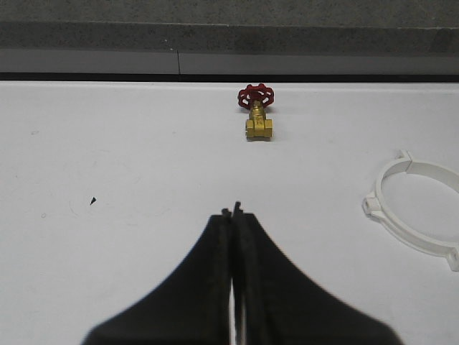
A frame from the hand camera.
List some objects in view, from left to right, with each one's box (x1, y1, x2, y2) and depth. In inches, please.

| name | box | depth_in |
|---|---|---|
| brass valve with red handle | [238, 83, 274, 139] | 19.5 |
| white plastic ring | [363, 150, 459, 271] | 15.4 |

